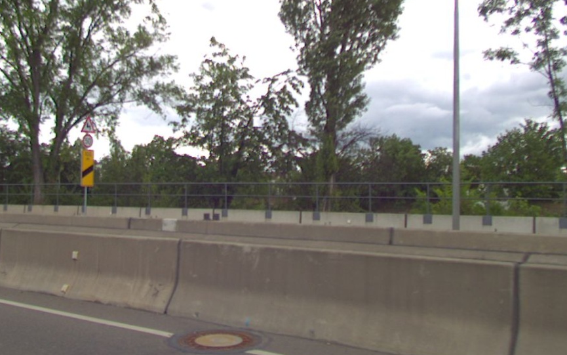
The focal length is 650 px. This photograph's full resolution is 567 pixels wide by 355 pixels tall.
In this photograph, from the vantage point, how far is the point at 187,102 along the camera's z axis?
1288 inches

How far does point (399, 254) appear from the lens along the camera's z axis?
19.1 feet

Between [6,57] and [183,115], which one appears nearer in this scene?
[183,115]

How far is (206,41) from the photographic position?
32.5m

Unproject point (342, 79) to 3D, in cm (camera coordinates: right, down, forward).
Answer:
(219, -363, 2549)

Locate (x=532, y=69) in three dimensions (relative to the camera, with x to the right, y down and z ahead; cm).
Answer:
(916, -393, 2580)

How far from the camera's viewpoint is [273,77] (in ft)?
110

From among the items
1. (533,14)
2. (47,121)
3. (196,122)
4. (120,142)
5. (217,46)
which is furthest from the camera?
(120,142)

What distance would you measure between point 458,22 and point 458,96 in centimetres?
209

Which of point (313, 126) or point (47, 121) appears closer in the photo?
point (313, 126)

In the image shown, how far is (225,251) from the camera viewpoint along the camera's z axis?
6.84m

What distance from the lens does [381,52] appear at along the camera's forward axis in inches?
1082

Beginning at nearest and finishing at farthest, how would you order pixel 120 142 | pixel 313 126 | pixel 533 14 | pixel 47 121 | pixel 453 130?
pixel 453 130, pixel 533 14, pixel 313 126, pixel 47 121, pixel 120 142

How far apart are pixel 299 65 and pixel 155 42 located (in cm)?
1290

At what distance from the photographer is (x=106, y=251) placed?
783cm

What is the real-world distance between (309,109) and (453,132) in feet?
28.9

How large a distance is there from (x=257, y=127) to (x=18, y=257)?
23892mm

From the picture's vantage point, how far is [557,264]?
5160mm

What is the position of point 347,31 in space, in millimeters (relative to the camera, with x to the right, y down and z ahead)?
(2411, -5538, 25919)

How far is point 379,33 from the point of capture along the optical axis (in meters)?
25.1

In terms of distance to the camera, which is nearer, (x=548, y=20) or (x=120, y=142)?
(x=548, y=20)

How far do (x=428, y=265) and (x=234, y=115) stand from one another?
25.1m

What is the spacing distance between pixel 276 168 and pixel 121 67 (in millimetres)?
9607
